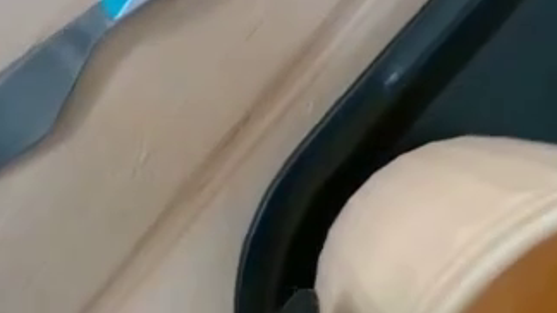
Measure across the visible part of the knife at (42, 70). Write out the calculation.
Actual size ≈ 1.6 cm
Endpoints: (28, 52), (66, 101)
Size in the image = √((66 − 28)² + (101 − 52)²) = 62 px
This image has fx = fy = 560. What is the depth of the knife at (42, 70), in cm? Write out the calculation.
Depth = focal length × actual size ÷ size in the image = 560 × 1.6 ÷ 62 = 14.5 cm
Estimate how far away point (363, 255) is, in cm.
11.1
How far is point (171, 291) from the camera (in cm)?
16.6
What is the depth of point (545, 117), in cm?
16.5
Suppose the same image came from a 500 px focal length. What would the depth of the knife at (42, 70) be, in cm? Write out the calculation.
Depth = focal length × actual size ÷ size in the image = 500 × 1.6 ÷ 62 = 12.9 cm
